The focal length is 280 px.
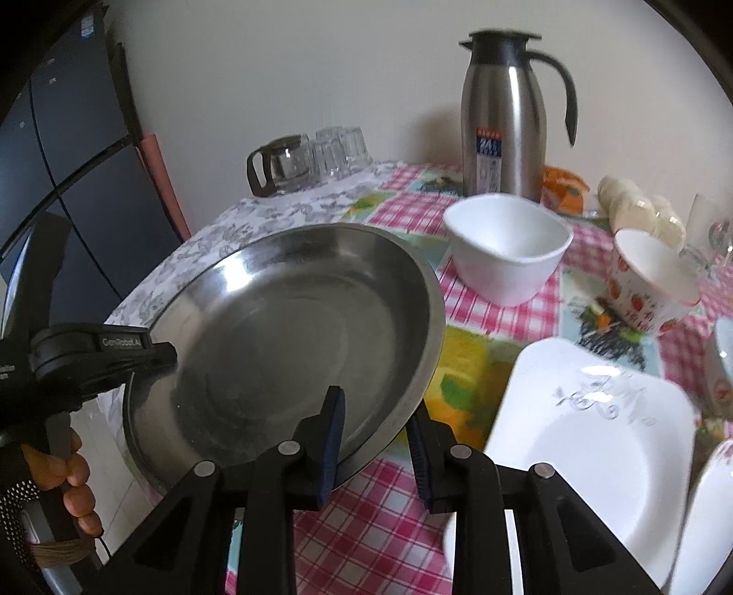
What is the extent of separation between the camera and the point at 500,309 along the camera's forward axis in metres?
0.229

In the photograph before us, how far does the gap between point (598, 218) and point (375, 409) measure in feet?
1.363

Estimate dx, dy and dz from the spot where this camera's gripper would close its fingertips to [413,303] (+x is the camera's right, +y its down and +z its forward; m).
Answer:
(0.023, -0.048, 0.028)

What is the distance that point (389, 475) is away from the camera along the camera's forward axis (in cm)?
15.4

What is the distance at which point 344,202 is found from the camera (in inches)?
16.85

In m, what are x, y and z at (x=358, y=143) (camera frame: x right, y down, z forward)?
(-0.026, -0.369, 0.494)

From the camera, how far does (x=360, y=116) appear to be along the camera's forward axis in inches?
20.26

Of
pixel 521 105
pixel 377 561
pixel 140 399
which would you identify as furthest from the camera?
pixel 521 105

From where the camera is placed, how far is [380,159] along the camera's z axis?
57.7cm

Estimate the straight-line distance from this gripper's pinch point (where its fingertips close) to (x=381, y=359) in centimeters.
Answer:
3.2

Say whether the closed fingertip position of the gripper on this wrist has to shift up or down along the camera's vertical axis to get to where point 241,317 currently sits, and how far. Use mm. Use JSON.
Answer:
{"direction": "up", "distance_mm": 40}

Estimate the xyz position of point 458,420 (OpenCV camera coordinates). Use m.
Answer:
(0.057, 0.064, 0.171)

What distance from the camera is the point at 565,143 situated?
35.5 centimetres

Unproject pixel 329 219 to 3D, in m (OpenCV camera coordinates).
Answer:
(-0.062, -0.152, 0.392)

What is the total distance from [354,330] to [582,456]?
172 mm

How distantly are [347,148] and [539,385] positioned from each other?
0.529 m

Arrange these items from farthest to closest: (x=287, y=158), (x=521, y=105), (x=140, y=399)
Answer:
1. (x=287, y=158)
2. (x=521, y=105)
3. (x=140, y=399)

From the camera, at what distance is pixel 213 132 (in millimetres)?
703

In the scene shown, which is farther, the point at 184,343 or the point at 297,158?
the point at 297,158

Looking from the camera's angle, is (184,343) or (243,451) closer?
(243,451)

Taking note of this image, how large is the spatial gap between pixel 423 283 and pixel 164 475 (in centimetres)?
17.8

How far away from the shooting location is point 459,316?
0.758 ft

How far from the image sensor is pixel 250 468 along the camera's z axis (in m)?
0.069

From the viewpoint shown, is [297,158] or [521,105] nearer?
[521,105]

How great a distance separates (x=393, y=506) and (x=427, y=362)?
9.7cm

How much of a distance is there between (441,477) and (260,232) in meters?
0.436

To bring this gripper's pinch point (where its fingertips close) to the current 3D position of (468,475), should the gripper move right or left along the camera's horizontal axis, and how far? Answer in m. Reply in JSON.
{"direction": "right", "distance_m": 0.025}
